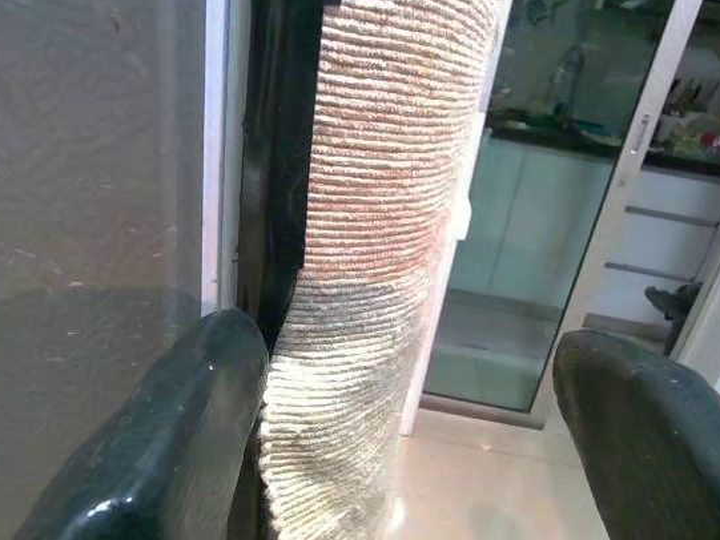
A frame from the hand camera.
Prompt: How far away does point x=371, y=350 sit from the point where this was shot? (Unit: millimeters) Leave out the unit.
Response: 122

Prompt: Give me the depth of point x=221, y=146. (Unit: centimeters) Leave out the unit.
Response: 9.5

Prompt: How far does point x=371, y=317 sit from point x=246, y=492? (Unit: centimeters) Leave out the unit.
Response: 4.6

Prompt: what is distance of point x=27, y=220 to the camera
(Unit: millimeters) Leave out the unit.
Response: 104

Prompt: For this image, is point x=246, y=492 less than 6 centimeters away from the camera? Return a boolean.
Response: False

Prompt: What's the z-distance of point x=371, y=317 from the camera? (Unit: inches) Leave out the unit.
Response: 4.6

